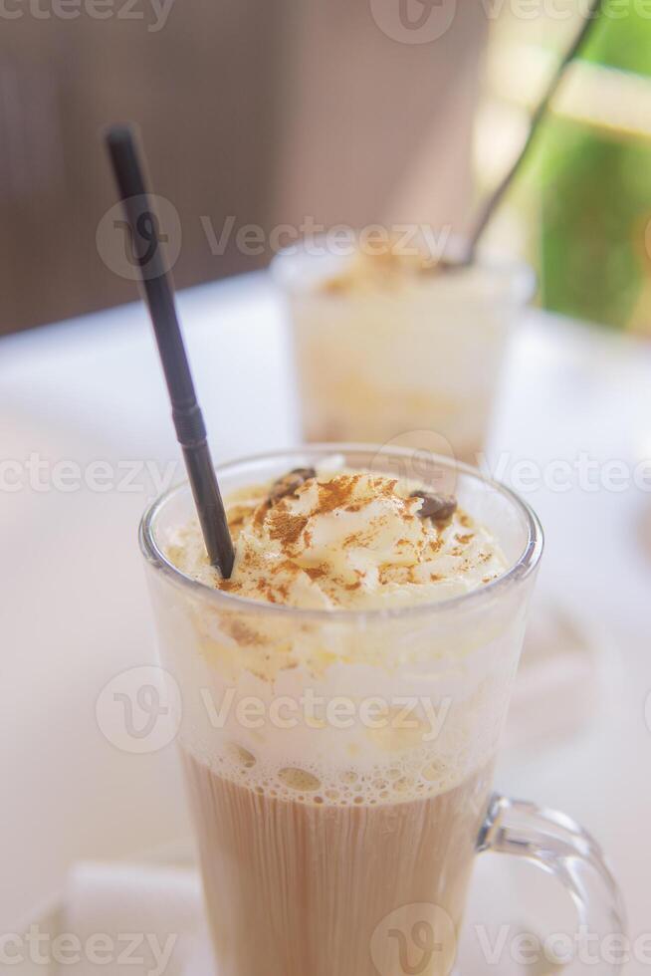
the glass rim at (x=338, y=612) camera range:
274 mm
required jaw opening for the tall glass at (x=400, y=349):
72 mm
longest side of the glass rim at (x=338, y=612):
78 mm
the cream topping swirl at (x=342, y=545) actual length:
68 mm
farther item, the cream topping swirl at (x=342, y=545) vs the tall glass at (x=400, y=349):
the tall glass
